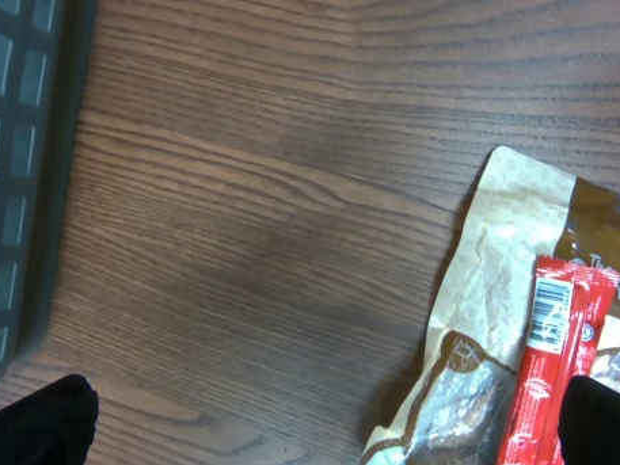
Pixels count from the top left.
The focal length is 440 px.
The approach-axis offset between the TCP and the red stick pack at (573, 293) is 9.9 centimeters.
The off-center distance of the red stick pack at (573, 293) from the gripper centerline is 11.6 centimeters to the right.
